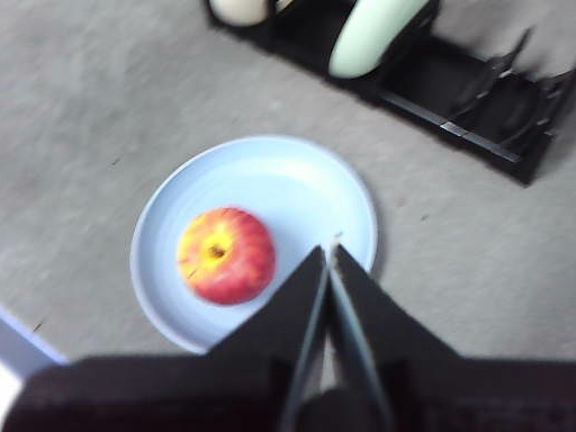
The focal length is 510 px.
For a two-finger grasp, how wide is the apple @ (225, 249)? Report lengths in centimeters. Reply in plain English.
Edge to edge, the apple @ (225, 249) spans 6.9 centimeters.
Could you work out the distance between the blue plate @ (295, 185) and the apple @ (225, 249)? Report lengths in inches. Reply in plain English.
Taking depth into account, the blue plate @ (295, 185) and the apple @ (225, 249) are 4.8 inches apart.
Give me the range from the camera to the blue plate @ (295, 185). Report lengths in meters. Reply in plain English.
In this image, the depth of the blue plate @ (295, 185) is roughly 0.472 meters.
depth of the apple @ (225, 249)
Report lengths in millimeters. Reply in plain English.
The camera sees the apple @ (225, 249) at a depth of 364 millimeters.
